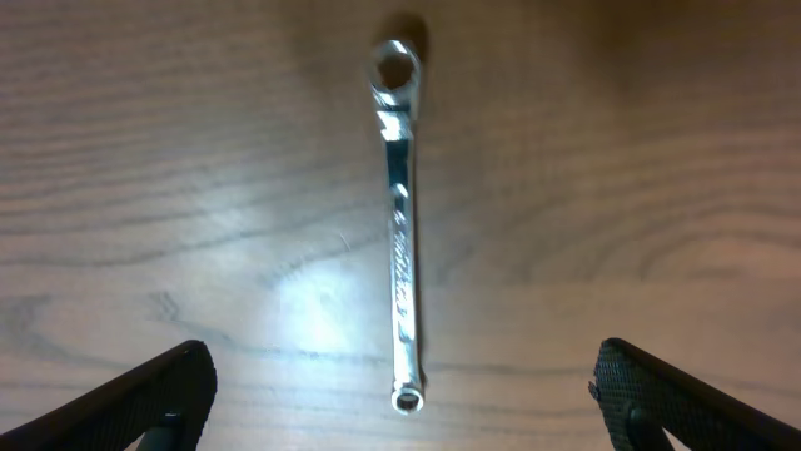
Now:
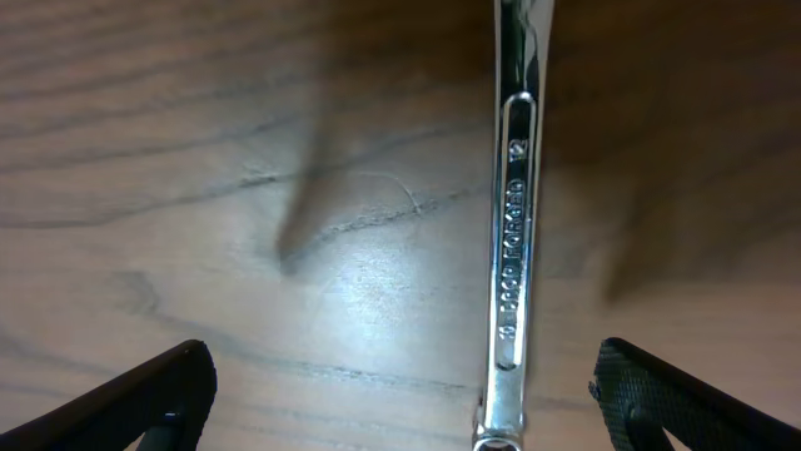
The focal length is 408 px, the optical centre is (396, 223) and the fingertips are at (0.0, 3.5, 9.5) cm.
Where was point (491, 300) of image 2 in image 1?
[392, 299]
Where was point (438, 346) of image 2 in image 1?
[367, 332]
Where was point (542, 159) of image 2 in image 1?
[416, 219]
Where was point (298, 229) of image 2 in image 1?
[275, 261]
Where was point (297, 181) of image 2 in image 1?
[274, 232]
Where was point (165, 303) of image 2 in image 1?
[182, 312]
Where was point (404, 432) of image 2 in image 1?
[348, 395]
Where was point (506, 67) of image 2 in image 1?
[392, 172]
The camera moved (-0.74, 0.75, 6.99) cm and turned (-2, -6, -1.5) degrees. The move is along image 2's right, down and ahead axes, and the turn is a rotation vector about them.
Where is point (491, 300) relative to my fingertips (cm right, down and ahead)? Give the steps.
Match in image 1: (392, 299)
Lens distortion: small
Without the rotation = (392, 299) rotated by (2, 6, 1.5) degrees = (433, 285)
Parallax in x = 433 − 491 = -58 px
Pixels from centre = 433 − 396 = 37 px
Depth = (focal length × move right − pixels from centre × move ahead) ÷ parallax = (408 × (-0.74) − 37 × 6.99) ÷ (-58) = (-301.92 − 258.63) ÷ (-58) = -560.55 ÷ (-58) = 9.7 cm
Right of the camera = (x − centre x) × depth ÷ focal length = (491 − 396) × 9.7 ÷ 408 = 2.3 cm
Down from the camera = (y − centre y) × depth ÷ focal length = (300 − 223) × 9.7 ÷ 408 = 1.8 cm
From the fingertips = (right, down, depth) − fingertips = (2.3, 1.8, 9.7) − (0.0, 3.5, 9.5) = (2.3, -1.7, 0.2) cm
Between the fingers? maybe
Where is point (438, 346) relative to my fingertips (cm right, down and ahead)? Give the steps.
Match in image 1: (367, 332)
Lens distortion: small
Without the rotation = (367, 332) rotated by (2, 6, 1.5) degrees = (407, 316)
Parallax in x = 407 − 438 = -31 px
Pixels from centre = 407 − 396 = 11 px
Depth = (focal length × move right − pixels from centre × move ahead) ÷ parallax = (408 × (-0.74) − 11 × 6.99) ÷ (-31) = (-301.92 − 76.89) ÷ (-31) = -378.81 ÷ (-31) = 12.2 cm
Right of the camera = (x − centre x) × depth ÷ focal length = (438 − 396) × 12.2 ÷ 408 = 1.3 cm
Down from the camera = (y − centre y) × depth ÷ focal length = (346 − 223) × 12.2 ÷ 408 = 3.7 cm
From the fingertips = (right, down, depth) − fingertips = (1.3, 3.7, 12.2) − (0.0, 3.5, 9.5) = (1.3, 0.2, 2.7) cm
Between the fingers? no
